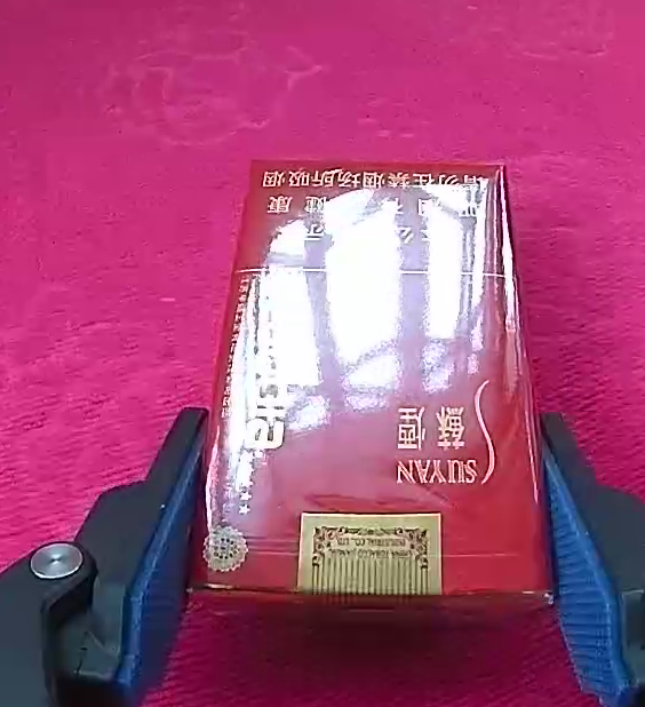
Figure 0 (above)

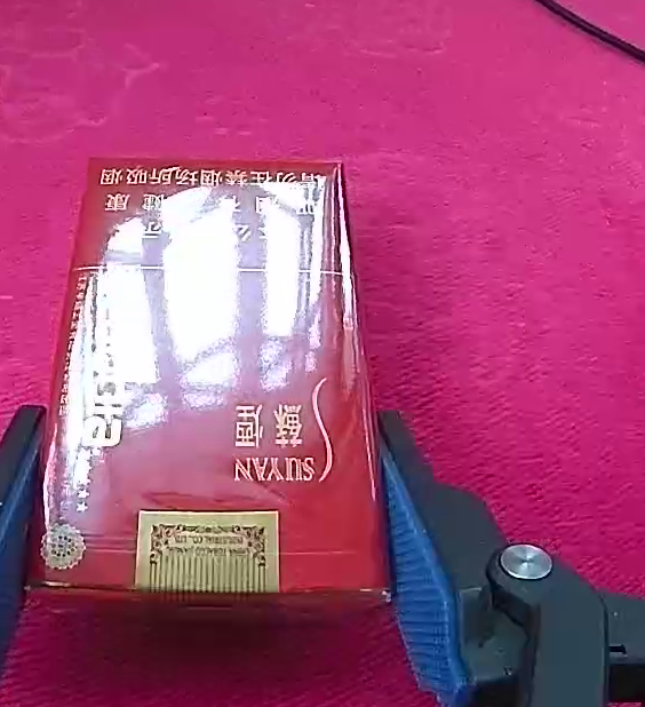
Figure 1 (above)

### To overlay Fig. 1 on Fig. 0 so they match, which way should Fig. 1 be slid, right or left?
Right.

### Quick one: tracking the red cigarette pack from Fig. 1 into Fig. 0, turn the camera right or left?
Right.

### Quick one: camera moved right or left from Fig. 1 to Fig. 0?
Left.

